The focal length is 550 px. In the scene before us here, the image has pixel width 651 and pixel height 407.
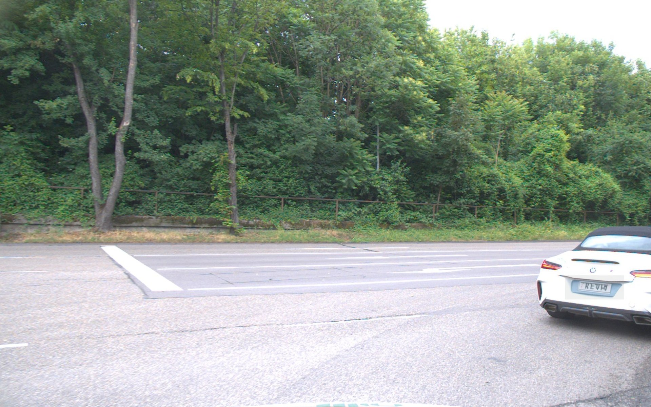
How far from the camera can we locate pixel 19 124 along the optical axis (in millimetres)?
20622

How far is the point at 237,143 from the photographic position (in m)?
24.8

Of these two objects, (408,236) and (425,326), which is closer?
(425,326)

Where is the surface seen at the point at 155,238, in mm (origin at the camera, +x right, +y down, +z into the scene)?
(-6013, 1250, 18773)

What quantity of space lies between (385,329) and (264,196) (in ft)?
51.8

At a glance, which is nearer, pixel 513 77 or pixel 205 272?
pixel 205 272

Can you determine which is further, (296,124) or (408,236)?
(408,236)

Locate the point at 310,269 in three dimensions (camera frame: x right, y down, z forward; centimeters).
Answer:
(-48, 155, 1280)

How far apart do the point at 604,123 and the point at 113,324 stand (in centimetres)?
3616

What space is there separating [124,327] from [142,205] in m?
14.8

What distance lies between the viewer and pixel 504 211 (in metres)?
28.4

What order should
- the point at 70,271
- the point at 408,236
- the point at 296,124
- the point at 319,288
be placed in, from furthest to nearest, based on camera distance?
the point at 408,236 → the point at 296,124 → the point at 70,271 → the point at 319,288

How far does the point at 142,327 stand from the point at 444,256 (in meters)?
11.9

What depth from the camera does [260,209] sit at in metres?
22.4

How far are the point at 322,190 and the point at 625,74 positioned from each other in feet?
86.2

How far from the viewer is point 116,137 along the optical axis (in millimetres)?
22415

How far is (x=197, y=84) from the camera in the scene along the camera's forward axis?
74.8 feet

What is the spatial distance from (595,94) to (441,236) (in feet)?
67.4

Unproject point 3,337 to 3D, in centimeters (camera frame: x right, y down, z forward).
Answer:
(-351, 141, 588)

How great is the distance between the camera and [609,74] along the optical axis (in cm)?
3495

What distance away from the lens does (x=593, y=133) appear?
33018 millimetres

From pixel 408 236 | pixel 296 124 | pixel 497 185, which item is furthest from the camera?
pixel 497 185

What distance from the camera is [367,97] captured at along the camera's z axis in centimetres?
2615
